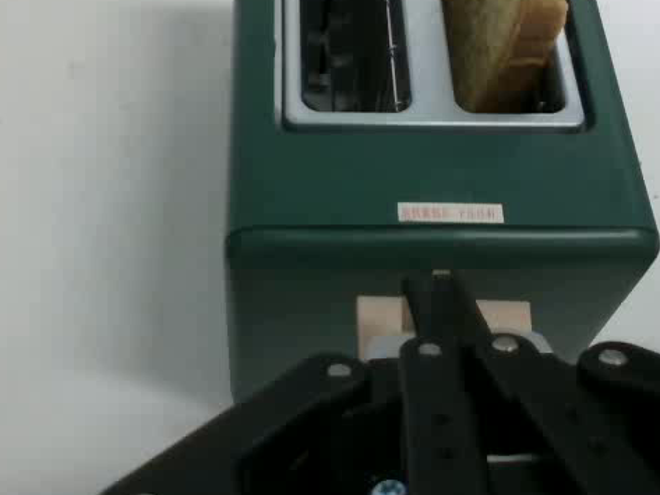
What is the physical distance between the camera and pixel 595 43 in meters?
0.274

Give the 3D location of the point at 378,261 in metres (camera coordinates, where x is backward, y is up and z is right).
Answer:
(-0.236, -0.004, 0.014)

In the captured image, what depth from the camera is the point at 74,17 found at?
18.32 inches

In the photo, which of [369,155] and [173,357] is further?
[173,357]

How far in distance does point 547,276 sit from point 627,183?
0.035 meters

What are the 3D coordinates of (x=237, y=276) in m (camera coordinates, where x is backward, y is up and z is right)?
(-0.240, -0.008, -0.026)

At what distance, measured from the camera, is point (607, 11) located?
1.610 feet

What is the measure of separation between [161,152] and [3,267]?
0.094 m

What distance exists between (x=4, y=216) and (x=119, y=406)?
114mm

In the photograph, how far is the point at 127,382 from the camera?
0.360 metres

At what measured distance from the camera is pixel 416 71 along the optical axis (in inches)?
10.36

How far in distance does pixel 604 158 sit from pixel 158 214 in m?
0.224

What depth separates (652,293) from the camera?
398 millimetres

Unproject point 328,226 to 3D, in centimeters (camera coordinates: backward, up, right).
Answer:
(-23.4, 0.6, 0.0)

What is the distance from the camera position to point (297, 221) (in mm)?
234

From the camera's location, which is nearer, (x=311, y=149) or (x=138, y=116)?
(x=311, y=149)

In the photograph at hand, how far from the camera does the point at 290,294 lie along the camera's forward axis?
25.0 centimetres

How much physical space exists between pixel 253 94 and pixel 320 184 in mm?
39

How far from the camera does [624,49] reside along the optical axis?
1.563ft

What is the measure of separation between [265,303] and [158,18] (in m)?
0.271
